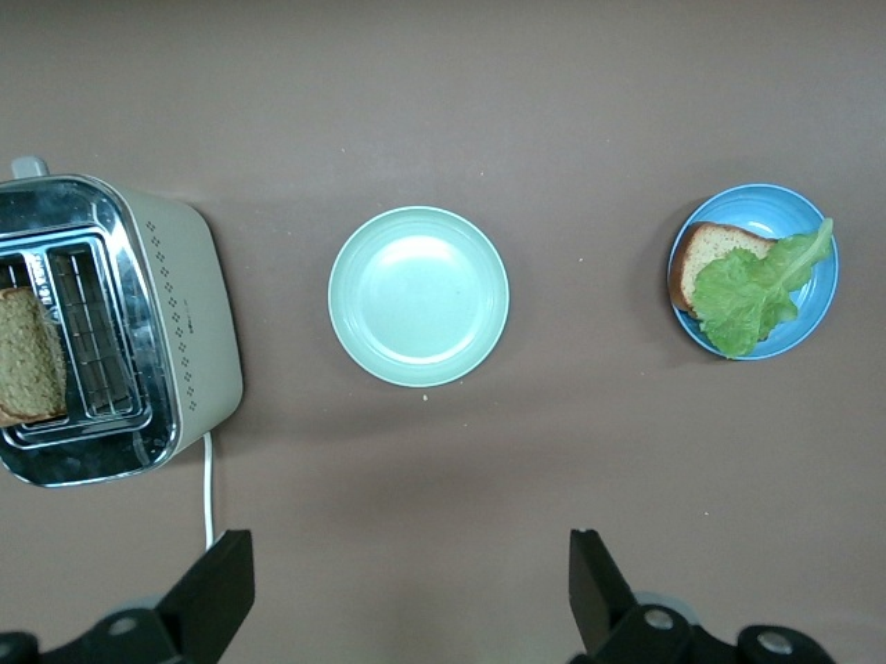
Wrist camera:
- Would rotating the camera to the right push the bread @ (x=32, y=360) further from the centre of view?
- yes
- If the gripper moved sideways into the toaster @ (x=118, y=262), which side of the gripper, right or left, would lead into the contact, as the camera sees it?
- left
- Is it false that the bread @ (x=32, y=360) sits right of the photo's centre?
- yes
